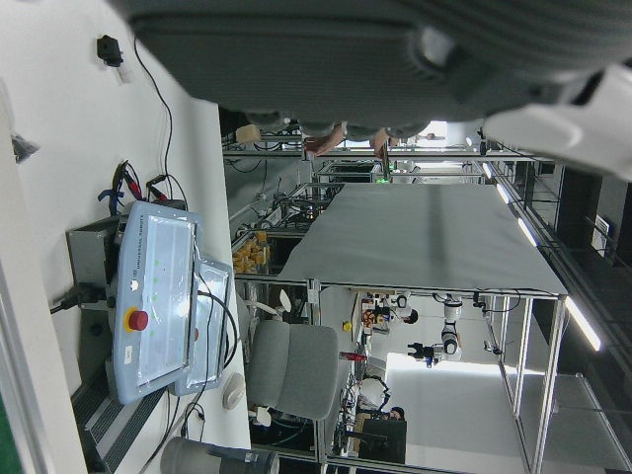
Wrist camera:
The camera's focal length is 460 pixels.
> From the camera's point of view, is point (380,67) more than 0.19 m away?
no
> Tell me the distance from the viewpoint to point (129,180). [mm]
approximately 810 mm
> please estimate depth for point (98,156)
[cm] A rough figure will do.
approximately 74 cm
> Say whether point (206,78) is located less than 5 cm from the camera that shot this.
no
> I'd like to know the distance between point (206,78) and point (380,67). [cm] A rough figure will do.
approximately 4 cm
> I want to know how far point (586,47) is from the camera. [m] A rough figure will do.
approximately 0.07 m
